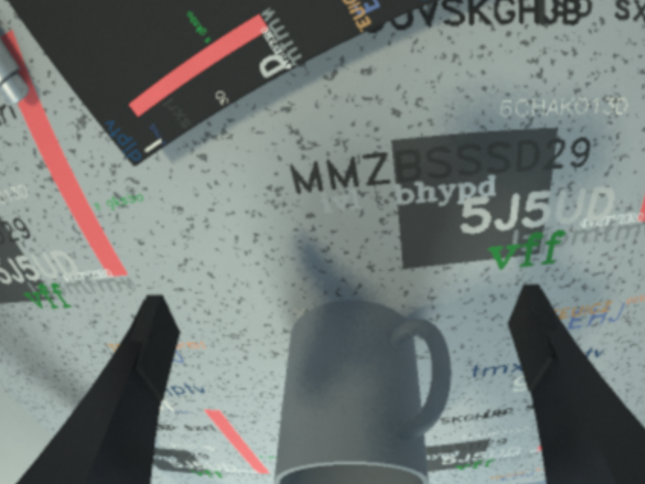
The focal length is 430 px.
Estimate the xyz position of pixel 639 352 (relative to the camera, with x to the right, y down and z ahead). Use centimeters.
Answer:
(27.5, 9.5, 29.1)

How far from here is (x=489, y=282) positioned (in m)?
0.245

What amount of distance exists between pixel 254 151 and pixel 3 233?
198mm

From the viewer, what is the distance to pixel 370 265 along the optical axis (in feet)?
0.791

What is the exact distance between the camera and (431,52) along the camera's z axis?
16.4cm

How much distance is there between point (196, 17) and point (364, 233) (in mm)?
137

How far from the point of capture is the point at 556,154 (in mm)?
188

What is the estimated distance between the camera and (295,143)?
19.6cm

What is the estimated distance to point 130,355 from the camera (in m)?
0.106

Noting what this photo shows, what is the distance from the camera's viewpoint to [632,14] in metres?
0.138

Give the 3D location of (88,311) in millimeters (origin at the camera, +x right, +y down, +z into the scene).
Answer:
(-175, 51, 285)

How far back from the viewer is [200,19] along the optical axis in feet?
0.448

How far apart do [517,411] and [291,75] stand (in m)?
0.349

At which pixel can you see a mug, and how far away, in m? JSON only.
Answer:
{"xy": [358, 407], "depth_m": 0.202}
